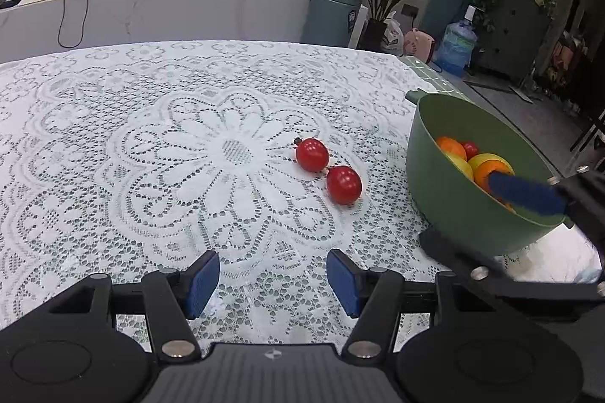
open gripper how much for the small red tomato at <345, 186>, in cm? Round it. 3 centimeters.
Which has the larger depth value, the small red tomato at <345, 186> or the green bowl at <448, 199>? The small red tomato.
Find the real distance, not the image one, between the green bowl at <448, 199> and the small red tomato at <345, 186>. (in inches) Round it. 4 inches.
